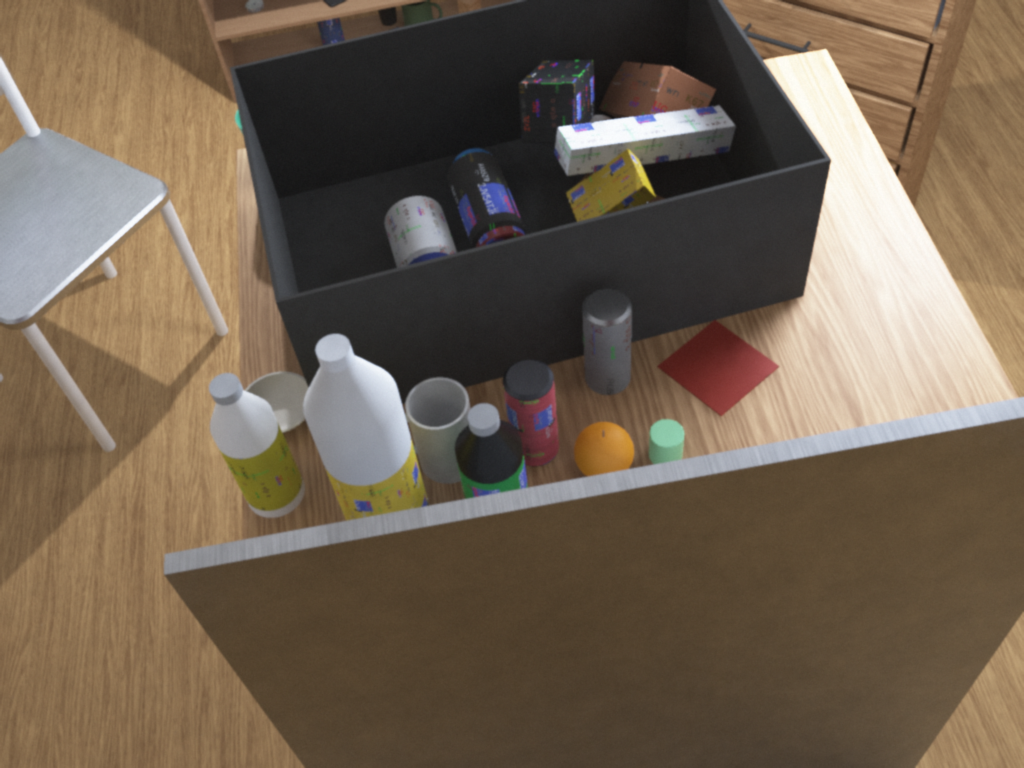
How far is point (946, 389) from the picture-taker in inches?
48.83

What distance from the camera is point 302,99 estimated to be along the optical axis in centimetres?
139.5

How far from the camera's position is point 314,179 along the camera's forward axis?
1500 mm

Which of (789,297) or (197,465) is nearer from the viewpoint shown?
(789,297)

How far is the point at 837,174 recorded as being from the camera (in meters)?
1.457

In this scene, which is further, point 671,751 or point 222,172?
point 222,172

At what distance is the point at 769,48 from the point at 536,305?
135.6 centimetres

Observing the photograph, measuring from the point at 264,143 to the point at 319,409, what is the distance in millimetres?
588

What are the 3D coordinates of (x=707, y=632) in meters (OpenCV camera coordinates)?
(0.218, 0.277, 1.223)

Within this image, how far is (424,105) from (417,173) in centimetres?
10.2

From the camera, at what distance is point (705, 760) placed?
1.596 metres

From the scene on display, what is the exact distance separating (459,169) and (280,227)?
0.790ft

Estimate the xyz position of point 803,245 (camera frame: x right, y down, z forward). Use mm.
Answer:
(335, -159, 1260)

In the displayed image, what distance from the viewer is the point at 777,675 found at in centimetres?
136.7

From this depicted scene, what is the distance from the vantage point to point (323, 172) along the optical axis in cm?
149.5

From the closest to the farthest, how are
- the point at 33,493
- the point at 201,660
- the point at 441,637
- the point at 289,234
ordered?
the point at 441,637
the point at 289,234
the point at 201,660
the point at 33,493

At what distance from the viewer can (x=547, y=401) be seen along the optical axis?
1131mm
